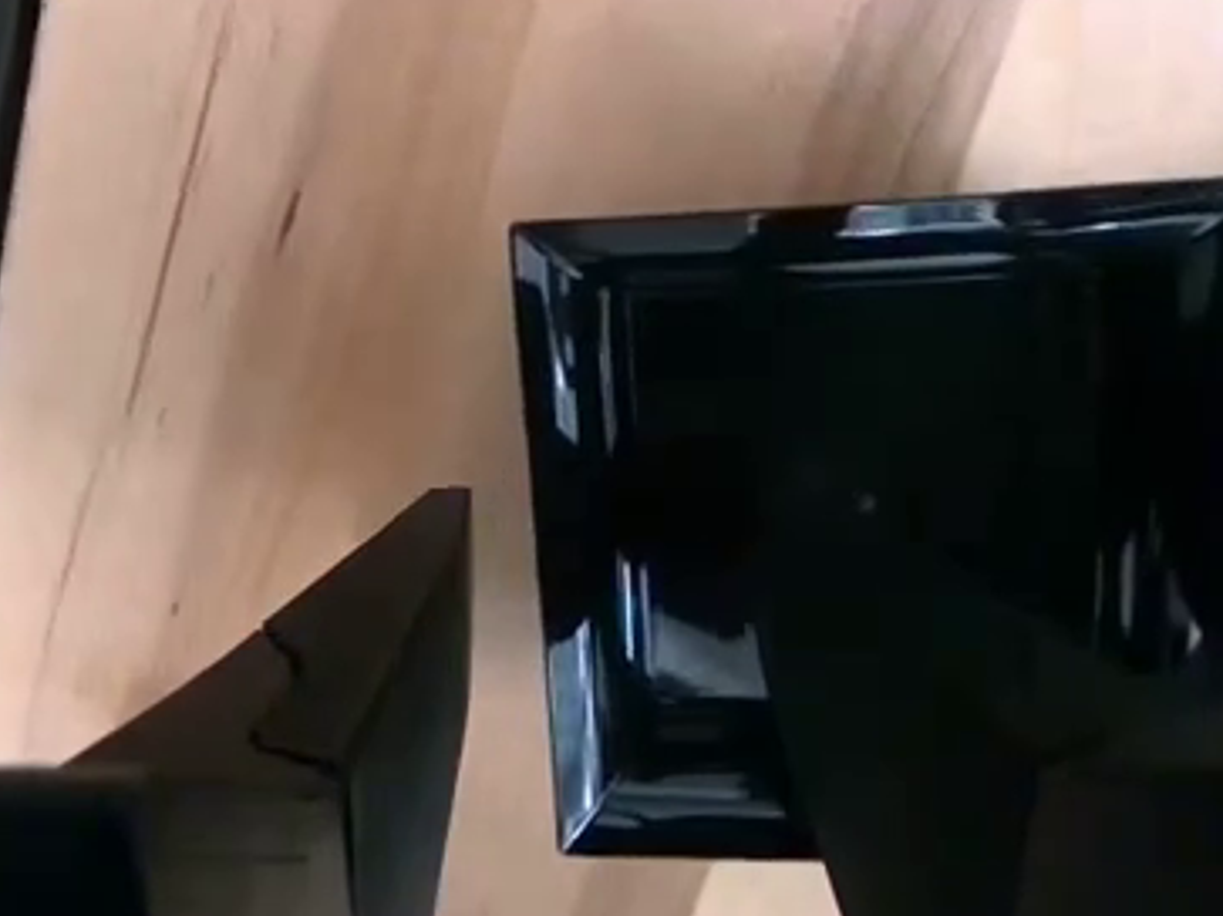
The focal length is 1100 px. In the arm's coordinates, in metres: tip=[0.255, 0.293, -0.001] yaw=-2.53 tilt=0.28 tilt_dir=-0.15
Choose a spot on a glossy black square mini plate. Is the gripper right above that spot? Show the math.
Glossy black square mini plate: at (992, 355)
Going straight down, the gripper lands at: (627, 528)
Error right in the image ~ 0.033 m
Error up in the image ~ 0.019 m
Image right, in the arm's axes = (cos(yaw), sin(yaw)) = (cos(-2.53), sin(-2.53)) = (-0.819, -0.574)
Image up, in the arm's axes = (-sin(yaw), cos(yaw)) = (0.574, -0.819)
Move = error right * image right + error up * image up = 0.033 * (-0.819, -0.574) + 0.019 * (0.574, -0.819) = (-0.016, -0.035) m
Target = tip + move = (0.255, 0.293) + (-0.016, -0.035) = (0.239, 0.258) m
Distance to move = sqrt((-0.016)**2 + (-0.035)**2) = 0.038 m
Lined up (within 0.02 m)? 0.038 >= 0.02, so no
